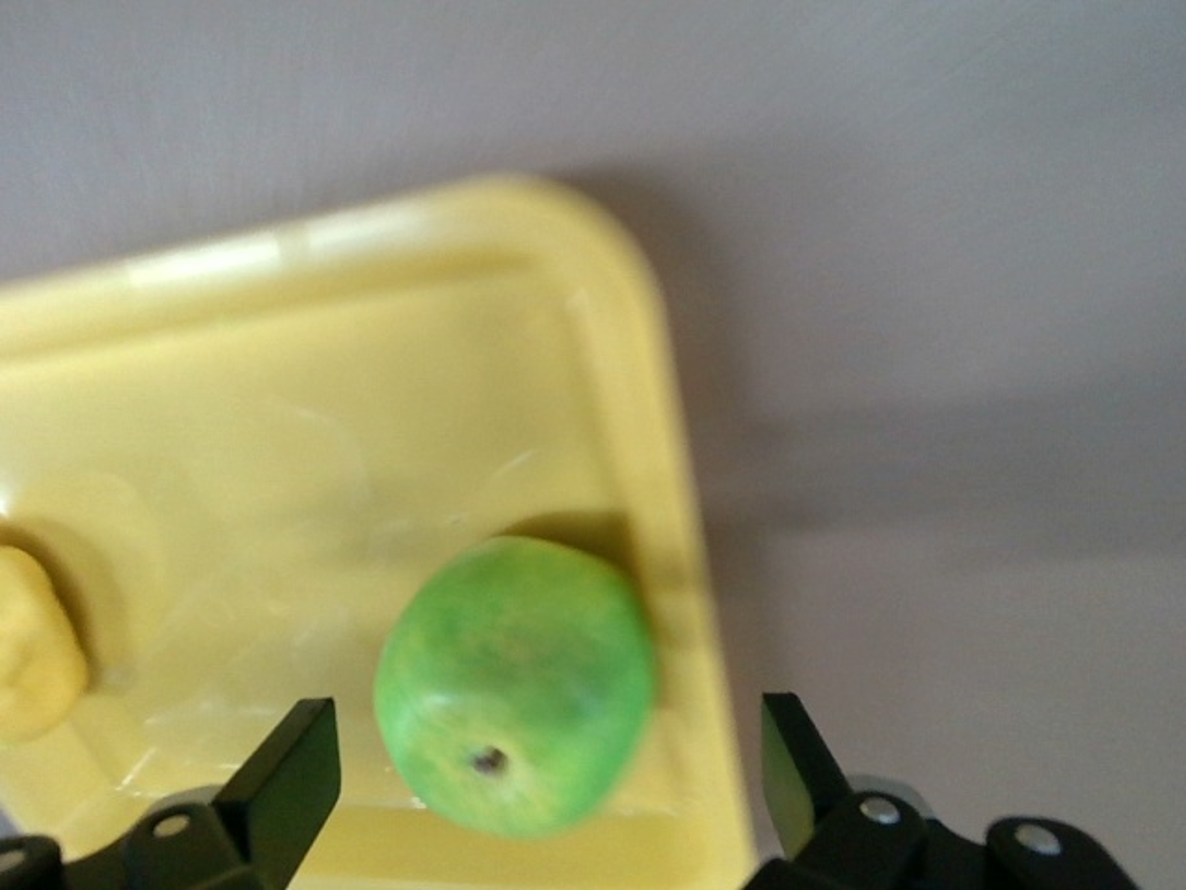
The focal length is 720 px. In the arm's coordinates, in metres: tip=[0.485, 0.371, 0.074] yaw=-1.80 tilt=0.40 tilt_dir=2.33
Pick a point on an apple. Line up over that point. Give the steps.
Apple: pixel (516, 688)
Spot straight below the gripper: (576, 636)
Offset right in the image ≈ -0.011 m
Offset up in the image ≈ -0.005 m
Image right, in the arm's axes = (cos(yaw), sin(yaw)) = (cos(-1.80), sin(-1.80)) = (-0.227, -0.974)
Image up, in the arm's axes = (-sin(yaw), cos(yaw)) = (0.974, -0.227)
Move = offset right · image right + offset up · image up = -0.011 · (-0.227, -0.974) + (-0.005) · (0.974, -0.227) = (-0.002, 0.012) m
Target = tip + move = (0.485, 0.371) + (-0.002, 0.012) = (0.483, 0.383) m
Length of the move = √((-0.002)² + 0.012²) = 0.012 m
Already lined up (within 0.02 m)? 0.012 < 0.02, so yes
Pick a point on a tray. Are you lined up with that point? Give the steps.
Tray: pixel (278, 427)
Spot straight below the gripper: (576, 636)
Offset right in the image ≈ -0.108 m
Offset up in the image ≈ 0.032 m
Image right, in the arm's axes = (cos(yaw), sin(yaw)) = (cos(-1.80), sin(-1.80)) = (-0.227, -0.974)
Image up, in the arm's axes = (-sin(yaw), cos(yaw)) = (0.974, -0.227)
Move = offset right · image right + offset up · image up = -0.108 · (-0.227, -0.974) + 0.032 · (0.974, -0.227) = (0.056, 0.098) m
Target = tip + move = (0.485, 0.371) + (0.056, 0.098) = (0.541, 0.469) m
Length of the move = √(0.056² + 0.098²) = 0.113 m
Lined up (within 0.02 m)? 0.113 ≥ 0.02, so no
